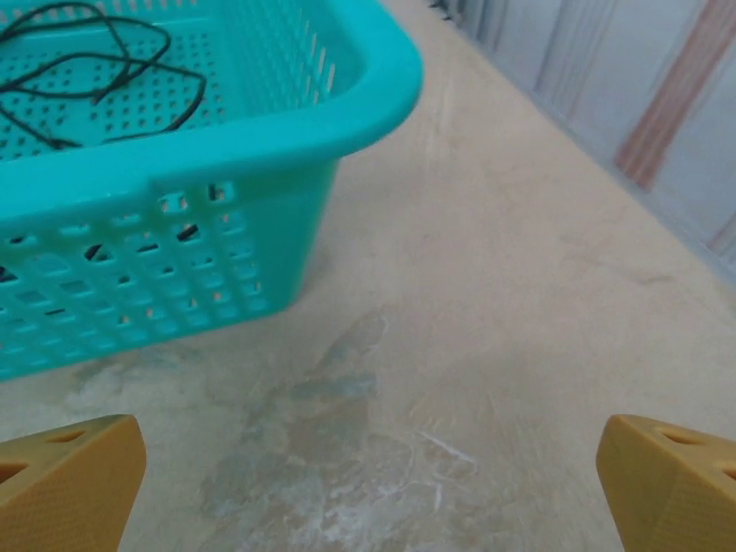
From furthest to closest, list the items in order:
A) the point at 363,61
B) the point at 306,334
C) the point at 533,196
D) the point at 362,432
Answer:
the point at 533,196
the point at 306,334
the point at 362,432
the point at 363,61

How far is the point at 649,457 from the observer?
79 millimetres

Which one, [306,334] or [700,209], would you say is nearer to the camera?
[306,334]

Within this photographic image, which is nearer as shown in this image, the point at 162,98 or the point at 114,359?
the point at 114,359

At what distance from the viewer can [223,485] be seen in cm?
14.4

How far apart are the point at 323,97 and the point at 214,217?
5.4 centimetres

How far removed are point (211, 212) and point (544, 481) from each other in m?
0.132

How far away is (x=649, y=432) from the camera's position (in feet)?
0.267

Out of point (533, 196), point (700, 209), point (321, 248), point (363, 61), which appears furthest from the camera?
point (700, 209)

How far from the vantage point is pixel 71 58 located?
0.296 metres

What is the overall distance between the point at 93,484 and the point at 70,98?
27.5 cm

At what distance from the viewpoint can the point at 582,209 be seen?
22.9 cm

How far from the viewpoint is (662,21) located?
0.270 meters

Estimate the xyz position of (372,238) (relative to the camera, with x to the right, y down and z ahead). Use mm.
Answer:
(3, -16, 213)

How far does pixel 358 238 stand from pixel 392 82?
11.9 cm

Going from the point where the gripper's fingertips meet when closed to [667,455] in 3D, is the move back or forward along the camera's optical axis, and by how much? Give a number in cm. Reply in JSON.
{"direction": "back", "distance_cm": 2.0}

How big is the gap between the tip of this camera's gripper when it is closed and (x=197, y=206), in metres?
0.065

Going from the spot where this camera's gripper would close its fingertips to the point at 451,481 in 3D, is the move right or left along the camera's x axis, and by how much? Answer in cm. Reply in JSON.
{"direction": "right", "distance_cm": 2.7}

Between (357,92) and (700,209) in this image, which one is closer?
(357,92)

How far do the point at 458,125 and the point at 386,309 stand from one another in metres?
0.143

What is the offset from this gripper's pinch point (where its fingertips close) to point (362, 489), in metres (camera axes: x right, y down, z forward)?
(-0.001, 0.035, 0.050)

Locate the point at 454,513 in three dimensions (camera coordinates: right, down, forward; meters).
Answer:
(0.028, 0.075, 0.140)

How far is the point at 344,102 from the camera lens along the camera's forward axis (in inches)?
3.58

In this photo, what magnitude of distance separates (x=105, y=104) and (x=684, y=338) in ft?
1.079

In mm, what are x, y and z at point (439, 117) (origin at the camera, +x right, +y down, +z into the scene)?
(46, -96, 278)

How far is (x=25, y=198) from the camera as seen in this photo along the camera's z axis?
0.073 meters

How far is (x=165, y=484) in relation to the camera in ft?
0.471
